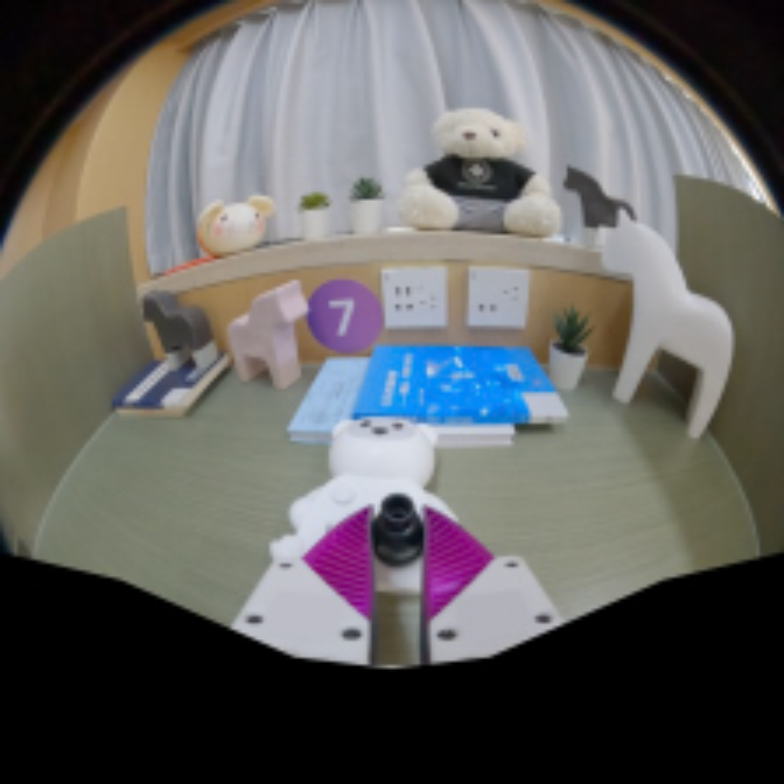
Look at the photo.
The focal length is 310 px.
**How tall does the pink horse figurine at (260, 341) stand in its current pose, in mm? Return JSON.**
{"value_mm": 138}

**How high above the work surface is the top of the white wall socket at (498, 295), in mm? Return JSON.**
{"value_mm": 142}

